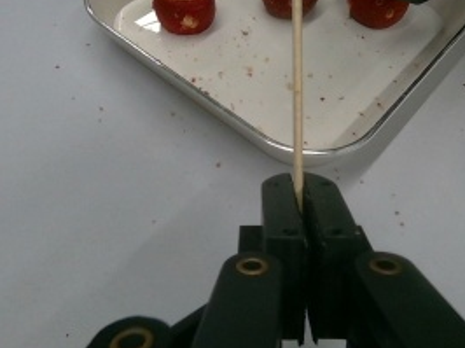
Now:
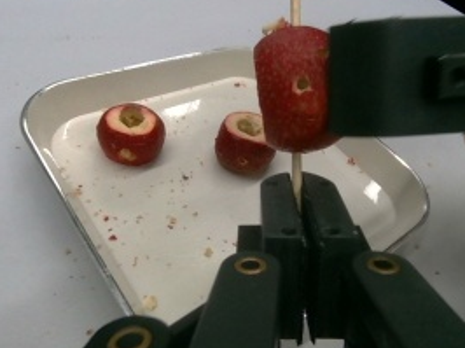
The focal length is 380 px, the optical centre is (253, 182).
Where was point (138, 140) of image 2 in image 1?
[197, 3]
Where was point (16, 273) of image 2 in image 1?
[140, 137]
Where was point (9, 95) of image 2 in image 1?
[55, 2]
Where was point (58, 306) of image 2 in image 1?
[185, 153]
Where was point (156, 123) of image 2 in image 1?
out of view
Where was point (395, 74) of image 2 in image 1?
moved
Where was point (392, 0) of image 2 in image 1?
out of view
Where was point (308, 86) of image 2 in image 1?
out of view
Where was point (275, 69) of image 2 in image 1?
out of view
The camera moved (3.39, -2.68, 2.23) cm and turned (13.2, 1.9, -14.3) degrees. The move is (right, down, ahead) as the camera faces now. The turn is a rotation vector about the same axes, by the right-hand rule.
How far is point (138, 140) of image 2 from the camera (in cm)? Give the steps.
Match in image 1: (197, 3)
Lens distortion: small
With the camera's turn undone = (197, 3) rotated by (-13.2, -1.9, 14.3) degrees = (221, 91)
Shift in x = 221 − 138 = 83 px
Pixels from centre = 221 − 253 = -32 px
Depth = (focal length × move right − pixels from centre × move ahead) / shift = (380 × 3.39 − (-32) × 2.23) / 83 = (1288.2 − (-71.36)) / 83 = 1359.56 / 83 = 16.4 cm
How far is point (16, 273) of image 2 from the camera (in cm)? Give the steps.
Match in image 1: (140, 137)
Lens distortion: small
With the camera's turn undone = (140, 137) rotated by (-13.2, -1.9, 14.3) degrees = (131, 196)
Shift in x = 131 − 16 = 115 px
Pixels from centre = 131 − 253 = -122 px
Depth = (focal length × move right − pixels from centre × move ahead) / shift = (380 × 3.39 − (-122) × 2.23) / 115 = (1288.2 − (-272.06)) / 115 = 1560.26 / 115 = 13.6 cm
